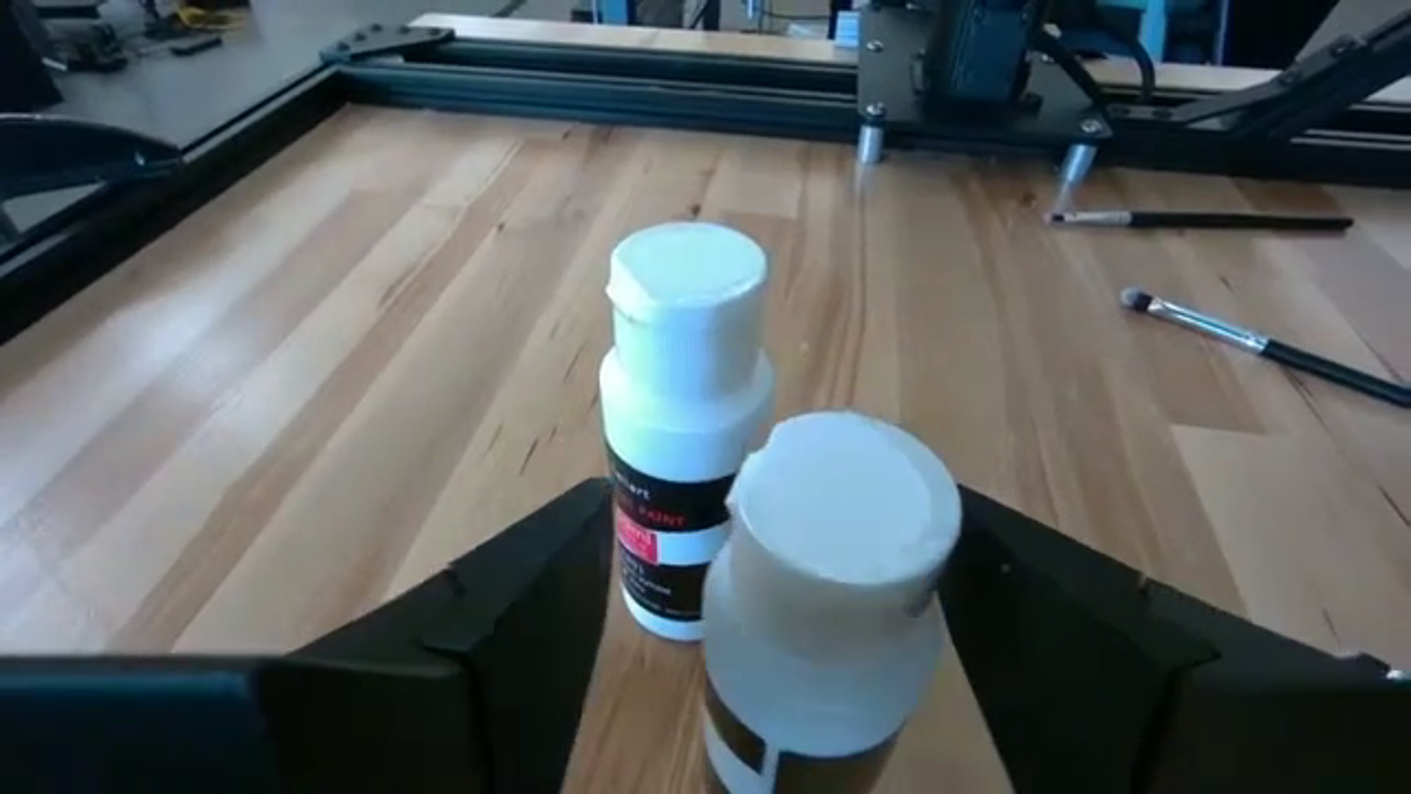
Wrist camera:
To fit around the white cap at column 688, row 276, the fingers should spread 2.5 cm.
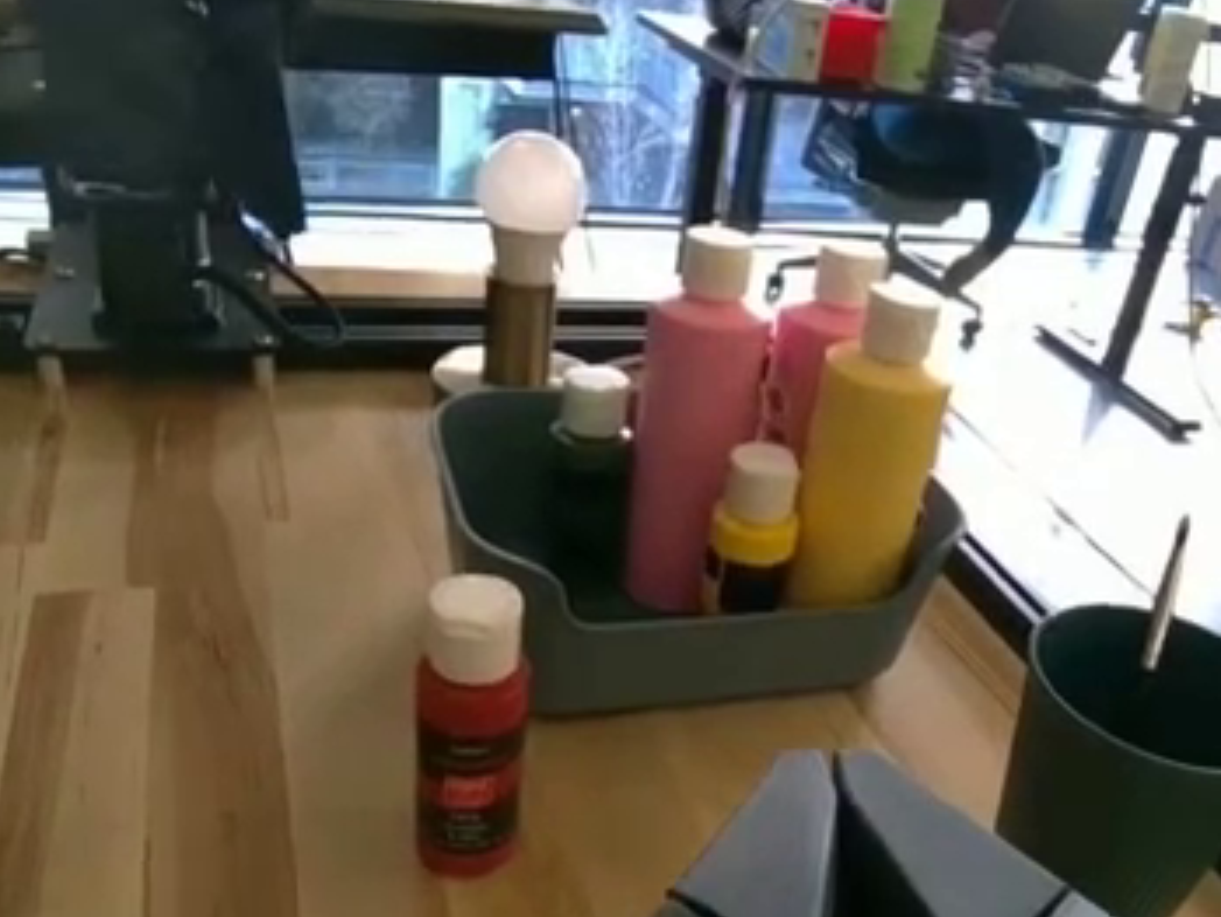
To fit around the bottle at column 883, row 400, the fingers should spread 4.8 cm.
